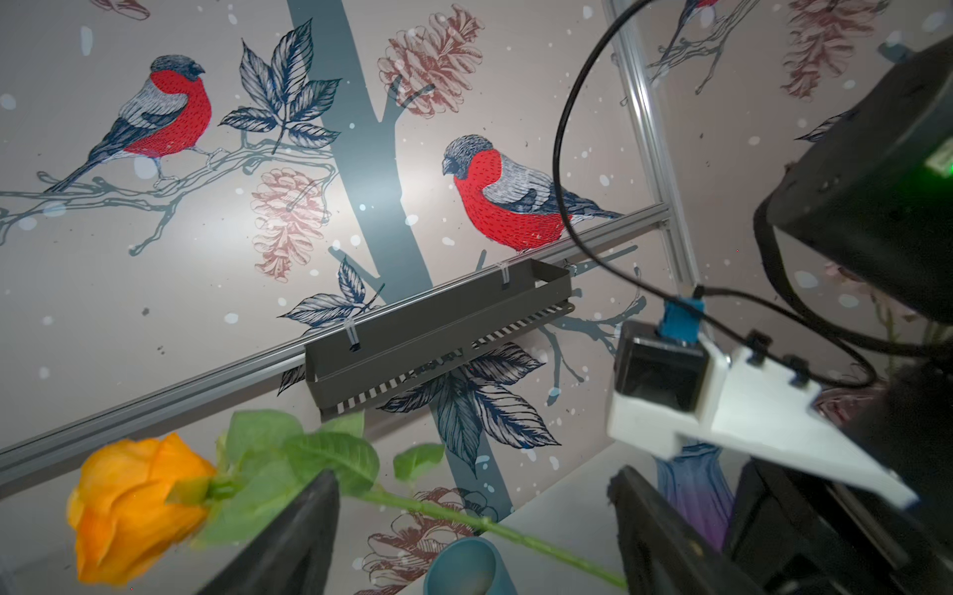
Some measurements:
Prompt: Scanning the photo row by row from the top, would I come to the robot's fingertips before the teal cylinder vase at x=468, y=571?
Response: yes

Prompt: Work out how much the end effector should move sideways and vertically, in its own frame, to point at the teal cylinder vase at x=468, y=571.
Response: 0.4 centimeters to the left / 28.1 centimeters down

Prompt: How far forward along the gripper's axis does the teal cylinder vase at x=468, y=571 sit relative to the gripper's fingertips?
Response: 11.2 centimeters

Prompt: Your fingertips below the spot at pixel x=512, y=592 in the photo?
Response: no

